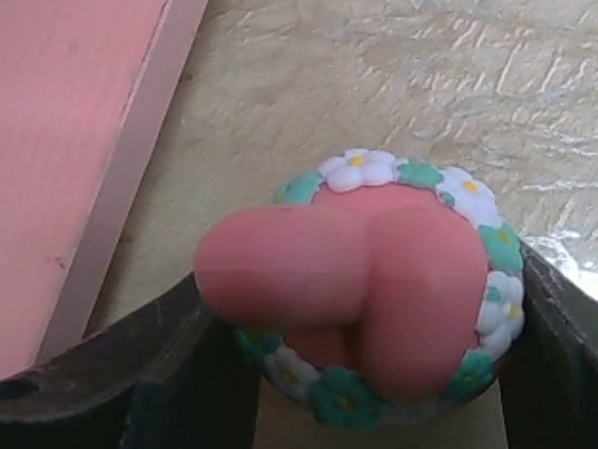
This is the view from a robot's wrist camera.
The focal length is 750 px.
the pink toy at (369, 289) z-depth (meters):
0.093
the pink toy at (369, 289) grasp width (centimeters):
4.1
